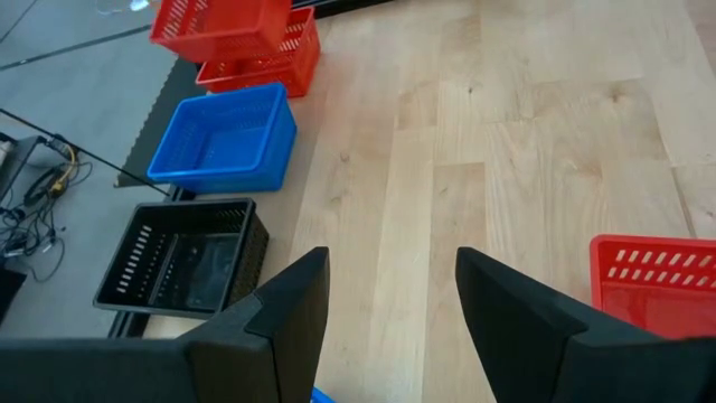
How far left/right, up/down and in/out from the fingertips is the red basket at pixel (252, 72) (meters)? Answer in JSON. Count left and down and forward as positive. Answer: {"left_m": 0.148, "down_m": -0.057, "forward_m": 0.386}
Need to align with the black basket at pixel (185, 269): what's my horizontal and vertical correction (meters)? Answer in JSON. Positive means left and down. Answer: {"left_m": 0.203, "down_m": 0.145}
how far forward must the claw go to be level with the blue basket at pixel (222, 155)
I need it in meters. Answer in JSON. Answer: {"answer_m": 0.357}
how much to nudge the hand left or right for the blue basket at pixel (222, 155)
I need it in meters. Answer in JSON. Use signs: + is left. Answer: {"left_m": 0.188}
